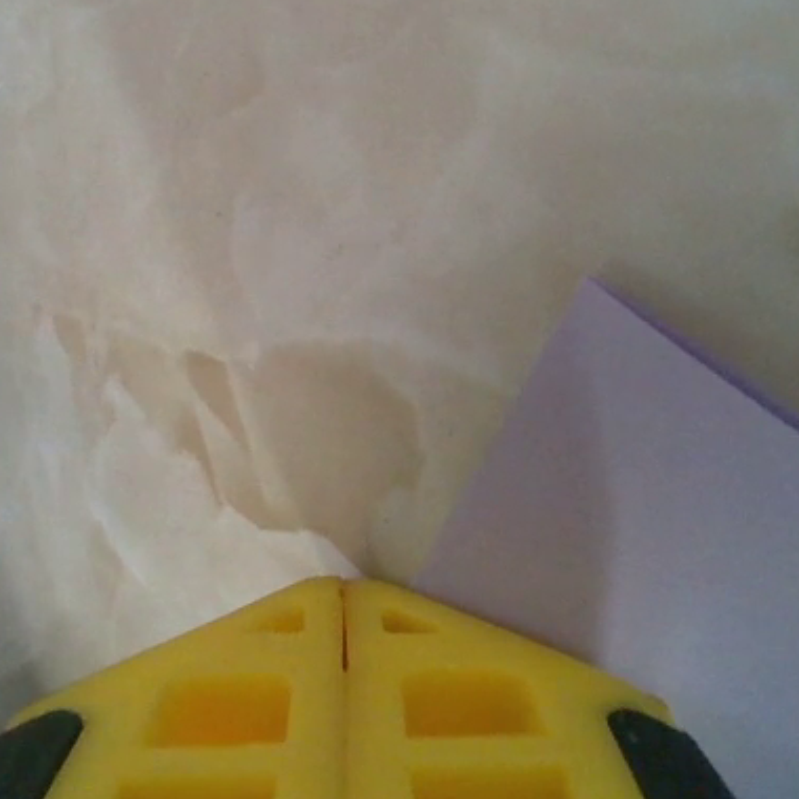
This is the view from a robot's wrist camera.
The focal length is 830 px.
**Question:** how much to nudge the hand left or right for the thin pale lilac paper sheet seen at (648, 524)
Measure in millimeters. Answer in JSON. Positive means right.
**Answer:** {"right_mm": 25}

